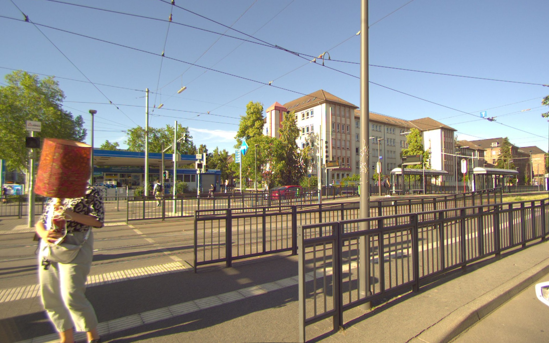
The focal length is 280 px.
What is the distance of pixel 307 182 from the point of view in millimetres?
46914

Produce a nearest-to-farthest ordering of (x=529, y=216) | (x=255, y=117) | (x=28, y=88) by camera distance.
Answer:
(x=529, y=216), (x=28, y=88), (x=255, y=117)

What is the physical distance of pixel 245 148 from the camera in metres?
38.3

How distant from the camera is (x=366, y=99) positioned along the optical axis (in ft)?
10.6

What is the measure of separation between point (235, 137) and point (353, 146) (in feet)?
89.4

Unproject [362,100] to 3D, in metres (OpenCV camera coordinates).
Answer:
(0.99, -0.80, 3.23)

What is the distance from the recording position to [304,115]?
6062 centimetres

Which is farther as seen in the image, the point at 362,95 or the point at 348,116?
the point at 348,116

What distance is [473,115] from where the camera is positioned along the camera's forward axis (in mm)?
17547

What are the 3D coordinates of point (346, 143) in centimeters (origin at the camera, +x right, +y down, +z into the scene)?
(1465, -603, 5920)

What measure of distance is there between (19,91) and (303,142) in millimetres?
47411

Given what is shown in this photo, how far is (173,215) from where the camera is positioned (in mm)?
11754

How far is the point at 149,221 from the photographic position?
1025 cm

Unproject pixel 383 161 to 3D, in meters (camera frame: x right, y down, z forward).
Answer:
(28.71, -3.08, 75.66)

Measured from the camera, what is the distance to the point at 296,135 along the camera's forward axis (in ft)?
205

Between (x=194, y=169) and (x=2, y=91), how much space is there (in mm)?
27873

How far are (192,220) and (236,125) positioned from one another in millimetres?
55277

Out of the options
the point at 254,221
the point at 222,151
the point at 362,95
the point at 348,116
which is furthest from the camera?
the point at 222,151

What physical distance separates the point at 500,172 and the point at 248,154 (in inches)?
1454

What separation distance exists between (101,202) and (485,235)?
5865 millimetres

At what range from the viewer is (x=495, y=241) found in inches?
207

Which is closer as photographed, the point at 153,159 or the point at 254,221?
the point at 254,221

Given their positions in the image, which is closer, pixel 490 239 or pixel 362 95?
pixel 362 95
